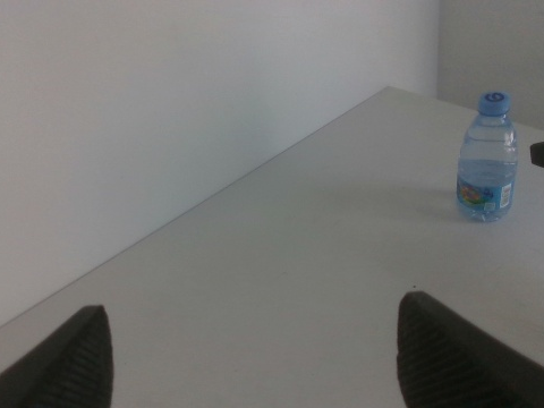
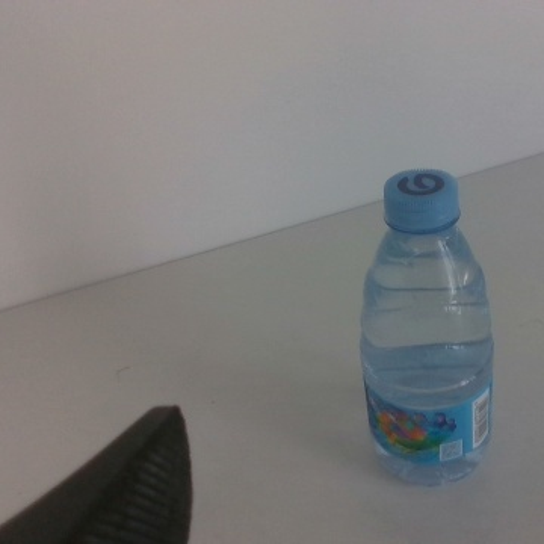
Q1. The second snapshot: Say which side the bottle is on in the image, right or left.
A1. right

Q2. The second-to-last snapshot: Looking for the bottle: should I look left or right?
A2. right

